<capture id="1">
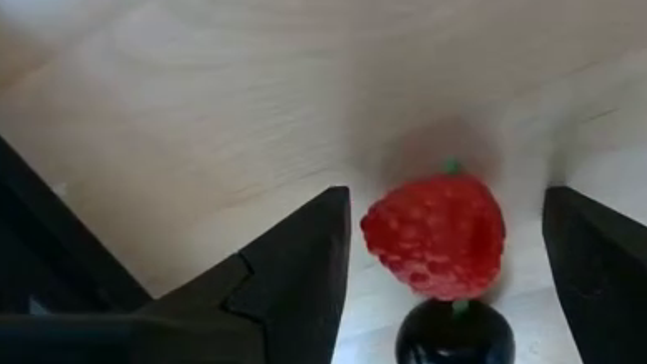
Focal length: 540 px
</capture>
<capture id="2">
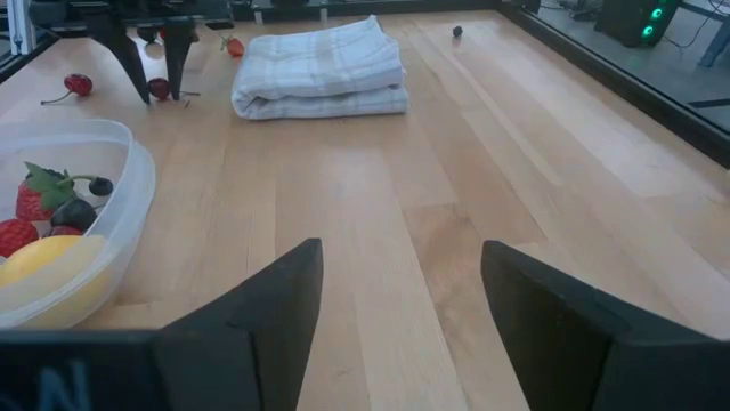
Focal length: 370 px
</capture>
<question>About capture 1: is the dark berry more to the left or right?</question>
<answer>right</answer>
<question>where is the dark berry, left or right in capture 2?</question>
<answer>left</answer>
